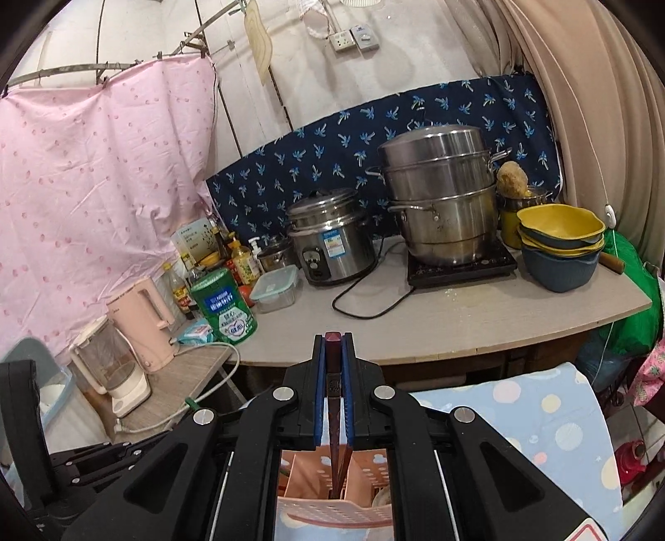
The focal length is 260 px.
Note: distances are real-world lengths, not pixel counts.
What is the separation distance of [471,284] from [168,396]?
2.545ft

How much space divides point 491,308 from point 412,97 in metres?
0.710

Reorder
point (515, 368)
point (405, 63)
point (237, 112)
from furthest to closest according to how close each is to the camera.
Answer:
point (237, 112) → point (405, 63) → point (515, 368)

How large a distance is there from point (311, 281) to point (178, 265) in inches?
23.78

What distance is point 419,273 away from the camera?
610mm

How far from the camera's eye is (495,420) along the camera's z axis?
282mm

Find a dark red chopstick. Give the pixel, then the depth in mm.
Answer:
(333,399), 111 mm

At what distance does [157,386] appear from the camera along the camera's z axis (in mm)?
510

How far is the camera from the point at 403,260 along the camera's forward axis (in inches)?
31.71

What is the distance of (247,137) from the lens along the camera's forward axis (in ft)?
3.307

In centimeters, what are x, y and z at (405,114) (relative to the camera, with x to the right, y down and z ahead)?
(24.1, -55.8, 72.0)

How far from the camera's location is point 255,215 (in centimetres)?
110.2

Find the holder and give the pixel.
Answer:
(328, 507)

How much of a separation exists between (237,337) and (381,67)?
107.9 centimetres

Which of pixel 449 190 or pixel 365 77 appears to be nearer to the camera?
pixel 449 190

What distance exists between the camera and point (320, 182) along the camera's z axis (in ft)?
3.047

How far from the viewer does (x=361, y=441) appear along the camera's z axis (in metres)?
0.061

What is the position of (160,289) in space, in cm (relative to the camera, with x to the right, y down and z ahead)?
(-66.7, 3.7, 82.5)

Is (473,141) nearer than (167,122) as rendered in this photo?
Yes
